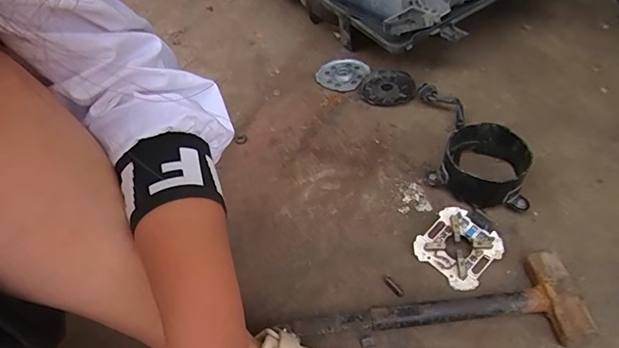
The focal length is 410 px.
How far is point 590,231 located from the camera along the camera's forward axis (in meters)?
0.526

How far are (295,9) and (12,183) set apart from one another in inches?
37.43

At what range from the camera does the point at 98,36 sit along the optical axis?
0.792 ft

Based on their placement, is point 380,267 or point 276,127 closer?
point 380,267

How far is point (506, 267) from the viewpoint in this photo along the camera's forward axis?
0.510 m

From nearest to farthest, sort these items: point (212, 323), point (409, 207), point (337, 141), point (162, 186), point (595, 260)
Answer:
point (212, 323)
point (162, 186)
point (595, 260)
point (409, 207)
point (337, 141)

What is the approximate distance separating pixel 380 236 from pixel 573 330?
23.8cm

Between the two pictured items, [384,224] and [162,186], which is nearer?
[162,186]

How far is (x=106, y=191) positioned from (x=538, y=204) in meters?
0.537

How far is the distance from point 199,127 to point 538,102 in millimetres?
658

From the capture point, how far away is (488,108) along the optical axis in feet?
2.341

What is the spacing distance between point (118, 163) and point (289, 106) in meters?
0.537

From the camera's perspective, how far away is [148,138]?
0.887ft

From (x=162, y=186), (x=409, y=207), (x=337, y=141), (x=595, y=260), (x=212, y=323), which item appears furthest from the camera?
(x=337, y=141)

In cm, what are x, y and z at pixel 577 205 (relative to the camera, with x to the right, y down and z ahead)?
(35.9, 4.2, 54.9)

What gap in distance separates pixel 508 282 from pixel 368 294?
0.170 m

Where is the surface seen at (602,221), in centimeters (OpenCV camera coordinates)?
(38.1, 6.2, 53.2)

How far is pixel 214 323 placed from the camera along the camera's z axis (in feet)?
0.681

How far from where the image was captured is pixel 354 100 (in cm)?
77.5

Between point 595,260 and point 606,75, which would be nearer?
point 595,260

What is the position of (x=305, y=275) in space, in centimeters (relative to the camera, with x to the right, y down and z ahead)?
(-0.5, 13.5, 54.5)

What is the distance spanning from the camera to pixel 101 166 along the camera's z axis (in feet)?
0.857

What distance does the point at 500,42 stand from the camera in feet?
2.724
